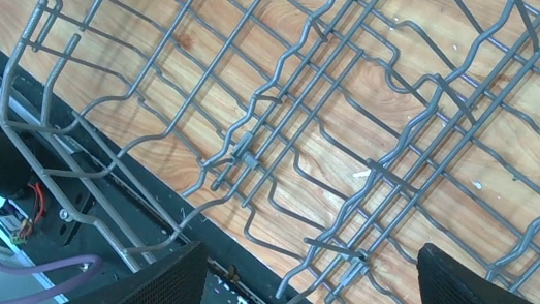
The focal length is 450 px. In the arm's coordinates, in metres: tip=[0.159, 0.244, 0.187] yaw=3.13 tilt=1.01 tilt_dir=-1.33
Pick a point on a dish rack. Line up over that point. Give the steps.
Dish rack: pixel (462, 90)
Spot straight below the gripper: (413, 244)
Gap right in the image: about 0.036 m
Gap up in the image: about 0.104 m
Image right, in the arm's axes = (cos(yaw), sin(yaw)) = (cos(3.13), sin(3.13)) = (-1.000, 0.012)
Image up, in the arm's axes = (-sin(yaw), cos(yaw)) = (-0.012, -1.000)
Move = gap right * image right + gap up * image up = 0.036 * (-1.000, 0.012) + 0.104 * (-0.012, -1.000) = (-0.037, -0.104) m
New position = tip + move = (0.159, 0.244) + (-0.037, -0.104) = (0.122, 0.140) m
Length of the move = sqrt((-0.037)^2 + (-0.104)^2) = 0.110 m
Lined up before moving (within 0.02 m)? 0.110 >= 0.02, so no
